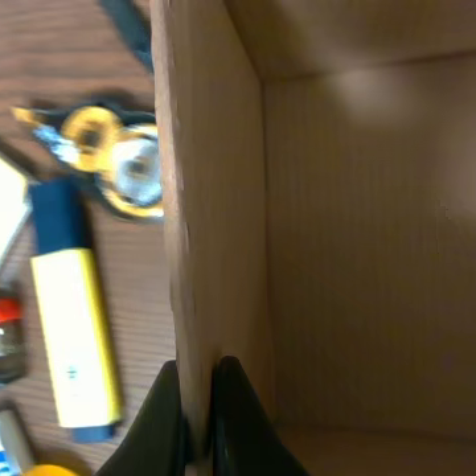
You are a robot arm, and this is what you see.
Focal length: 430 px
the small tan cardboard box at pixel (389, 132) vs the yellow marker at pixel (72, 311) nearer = the small tan cardboard box
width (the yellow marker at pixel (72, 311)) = 2.8 cm
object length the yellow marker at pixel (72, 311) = 11.4 cm
